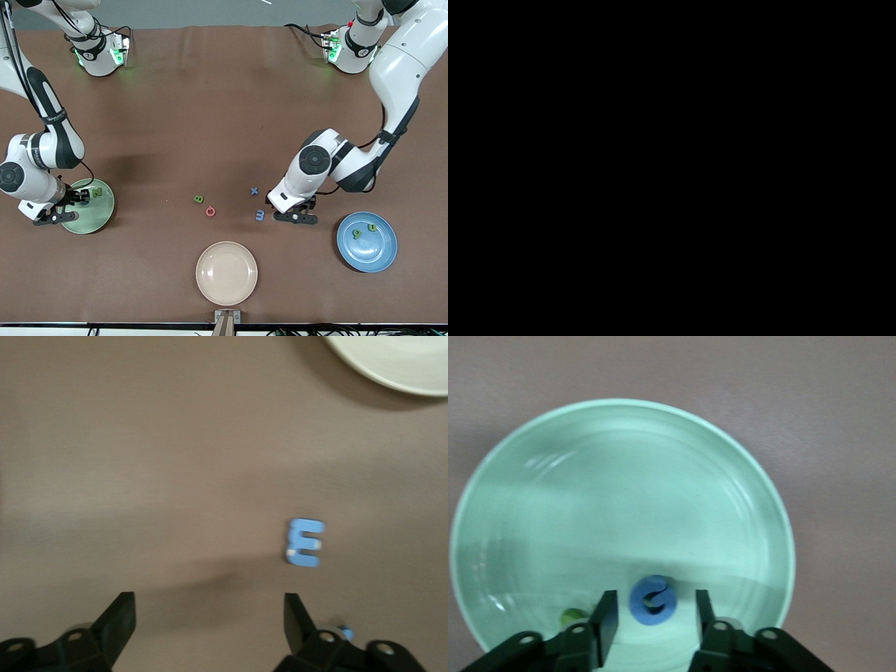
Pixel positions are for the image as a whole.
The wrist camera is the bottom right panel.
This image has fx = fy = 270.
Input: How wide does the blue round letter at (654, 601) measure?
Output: 0.031 meters
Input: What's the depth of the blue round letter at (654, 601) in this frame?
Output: 0.178 meters
